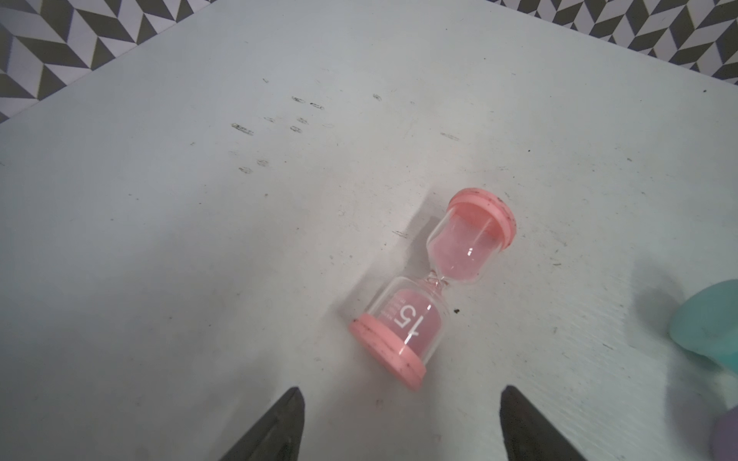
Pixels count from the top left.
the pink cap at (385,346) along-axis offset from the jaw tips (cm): 2.3
